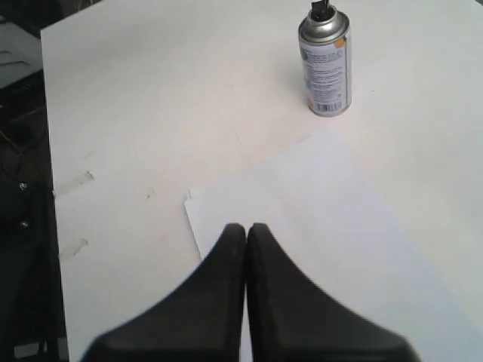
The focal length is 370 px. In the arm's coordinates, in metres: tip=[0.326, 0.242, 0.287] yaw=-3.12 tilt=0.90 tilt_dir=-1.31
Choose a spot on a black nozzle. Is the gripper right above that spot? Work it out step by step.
Black nozzle: pixel (322, 11)
Going straight down, the gripper lands at: (321, 341)
Error right in the picture ≈ 0.041 m
Error up in the picture ≈ 0.315 m
Picture right, in the arm's axes = (cos(yaw), sin(yaw)) = (cos(-3.12), sin(-3.12)) = (-1.000, -0.022)
Picture up, in the arm's axes = (-sin(yaw), cos(yaw)) = (0.022, -1.000)
Move = error right × picture right + error up × picture up = 0.041 × (-1.000, -0.022) + 0.315 × (0.022, -1.000) = (-0.034, -0.316) m
Goal = tip + move = (0.326, 0.242) + (-0.034, -0.316) = (0.292, -0.074) m
Distance to move = √((-0.034)² + (-0.316)²) = 0.318 m
Lined up (within 0.02 m)? 0.318 ≥ 0.02, so no
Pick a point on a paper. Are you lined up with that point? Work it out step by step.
Paper: pixel (318, 203)
Going straight down, the gripper lands at: (321, 341)
Error right in the picture ≈ 0.010 m
Error up in the picture ≈ 0.152 m
Picture right, in the arm's axes = (cos(yaw), sin(yaw)) = (cos(-3.12), sin(-3.12)) = (-1.000, -0.022)
Picture up, in the arm's axes = (-sin(yaw), cos(yaw)) = (0.022, -1.000)
Move = error right × picture right + error up × picture up = 0.010 × (-1.000, -0.022) + 0.152 × (0.022, -1.000) = (-0.007, -0.152) m
Goal = tip + move = (0.326, 0.242) + (-0.007, -0.152) = (0.319, 0.090) m
Distance to move = √((-0.007)² + (-0.152)²) = 0.152 m
Lined up (within 0.02 m)? 0.152 ≥ 0.02, so no
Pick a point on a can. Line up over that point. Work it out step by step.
Can: pixel (324, 32)
Going straight down, the gripper lands at: (321, 341)
Error right in the picture ≈ 0.041 m
Error up in the picture ≈ 0.301 m
Picture right, in the arm's axes = (cos(yaw), sin(yaw)) = (cos(-3.12), sin(-3.12)) = (-1.000, -0.022)
Picture up, in the arm's axes = (-sin(yaw), cos(yaw)) = (0.022, -1.000)
Move = error right × picture right + error up × picture up = 0.041 × (-1.000, -0.022) + 0.301 × (0.022, -1.000) = (-0.034, -0.302) m
Goal = tip + move = (0.326, 0.242) + (-0.034, -0.302) = (0.292, -0.060) m
Distance to move = √((-0.034)² + (-0.302)²) = 0.304 m
Already lined up (within 0.02 m)? 0.304 ≥ 0.02, so no
